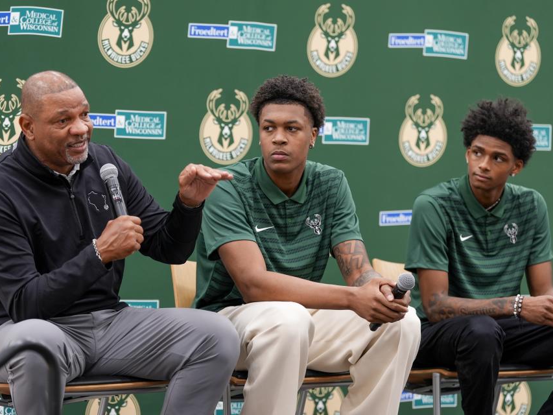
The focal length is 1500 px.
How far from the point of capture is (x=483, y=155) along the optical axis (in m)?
6.67

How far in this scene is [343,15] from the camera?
8.12 meters

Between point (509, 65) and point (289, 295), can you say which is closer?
point (289, 295)

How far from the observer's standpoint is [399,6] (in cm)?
828

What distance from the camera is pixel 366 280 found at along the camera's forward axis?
18.5 feet

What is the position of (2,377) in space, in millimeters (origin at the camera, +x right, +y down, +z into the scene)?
(-882, 547, 4825)

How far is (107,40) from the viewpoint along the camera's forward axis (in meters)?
7.48

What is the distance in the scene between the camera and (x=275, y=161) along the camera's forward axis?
5887mm

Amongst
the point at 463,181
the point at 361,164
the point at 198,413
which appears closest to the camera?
the point at 198,413

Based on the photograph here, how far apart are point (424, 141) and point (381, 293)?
3.40m

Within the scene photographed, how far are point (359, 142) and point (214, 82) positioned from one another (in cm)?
90

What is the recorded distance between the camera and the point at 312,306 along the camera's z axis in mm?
5387

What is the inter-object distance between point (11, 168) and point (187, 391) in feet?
3.24

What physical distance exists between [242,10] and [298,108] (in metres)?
1.86

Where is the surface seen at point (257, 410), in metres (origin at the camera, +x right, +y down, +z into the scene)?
(-0.06, 0.66, 4.86)

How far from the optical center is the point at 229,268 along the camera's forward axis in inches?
217

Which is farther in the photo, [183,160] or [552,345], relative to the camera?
[183,160]

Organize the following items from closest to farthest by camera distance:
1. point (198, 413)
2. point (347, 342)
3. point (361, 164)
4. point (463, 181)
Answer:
point (198, 413) → point (347, 342) → point (463, 181) → point (361, 164)

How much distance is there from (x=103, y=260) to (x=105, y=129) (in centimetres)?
293

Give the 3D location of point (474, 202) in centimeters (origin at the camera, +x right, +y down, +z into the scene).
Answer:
(88, -2, 665)

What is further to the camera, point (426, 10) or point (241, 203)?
point (426, 10)

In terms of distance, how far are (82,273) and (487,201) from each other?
2666 mm

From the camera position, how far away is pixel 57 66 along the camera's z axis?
24.1 feet
